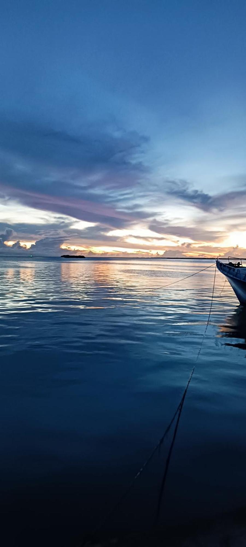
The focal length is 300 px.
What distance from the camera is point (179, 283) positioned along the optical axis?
133 ft

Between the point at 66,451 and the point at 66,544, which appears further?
the point at 66,451

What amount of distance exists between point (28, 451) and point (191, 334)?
9.66 m

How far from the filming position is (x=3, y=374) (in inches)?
323

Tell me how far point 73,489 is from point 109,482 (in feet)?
1.64

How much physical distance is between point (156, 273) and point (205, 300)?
40493 mm

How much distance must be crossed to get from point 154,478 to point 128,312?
46.6 feet

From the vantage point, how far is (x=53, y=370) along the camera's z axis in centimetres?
859

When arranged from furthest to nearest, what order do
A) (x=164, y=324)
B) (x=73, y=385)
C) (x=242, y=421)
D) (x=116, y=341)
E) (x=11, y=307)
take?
(x=11, y=307) → (x=164, y=324) → (x=116, y=341) → (x=73, y=385) → (x=242, y=421)

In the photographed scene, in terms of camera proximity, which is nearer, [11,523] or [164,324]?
[11,523]

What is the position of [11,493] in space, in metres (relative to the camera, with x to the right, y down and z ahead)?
(-1.46, 2.87, 3.91)

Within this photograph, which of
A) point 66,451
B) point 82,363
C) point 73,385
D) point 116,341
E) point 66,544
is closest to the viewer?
point 66,544

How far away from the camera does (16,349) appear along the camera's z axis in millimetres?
10492

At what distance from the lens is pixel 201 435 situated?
5.39 meters

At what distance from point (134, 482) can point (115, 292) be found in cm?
2463

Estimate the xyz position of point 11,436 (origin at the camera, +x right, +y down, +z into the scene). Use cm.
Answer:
(-196, 288, 527)

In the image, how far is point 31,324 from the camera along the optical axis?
14.7 meters

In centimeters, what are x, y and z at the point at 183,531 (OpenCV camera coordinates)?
(67, 284, 330)

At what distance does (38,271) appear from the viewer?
6069 centimetres

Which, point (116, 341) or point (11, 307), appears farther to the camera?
point (11, 307)

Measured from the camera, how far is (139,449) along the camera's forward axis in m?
4.94

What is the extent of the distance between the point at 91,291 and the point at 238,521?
26.3 m

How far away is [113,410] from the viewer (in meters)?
6.26
